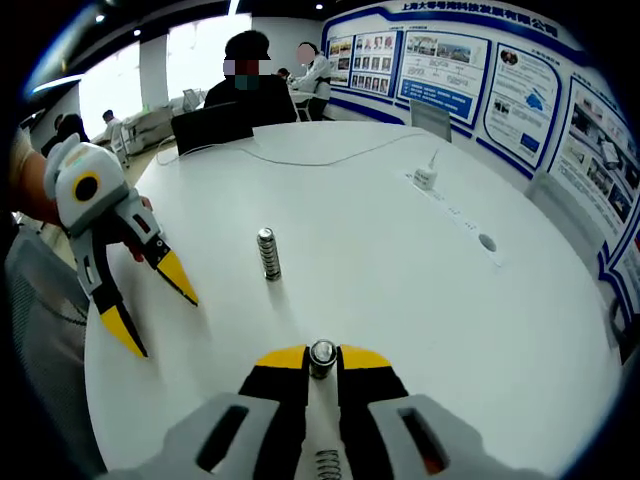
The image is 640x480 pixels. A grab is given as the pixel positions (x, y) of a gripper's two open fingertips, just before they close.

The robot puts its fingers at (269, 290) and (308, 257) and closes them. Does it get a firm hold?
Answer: No

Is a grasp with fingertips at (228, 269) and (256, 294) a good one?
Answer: No

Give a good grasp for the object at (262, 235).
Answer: [[249, 261], [288, 254]]

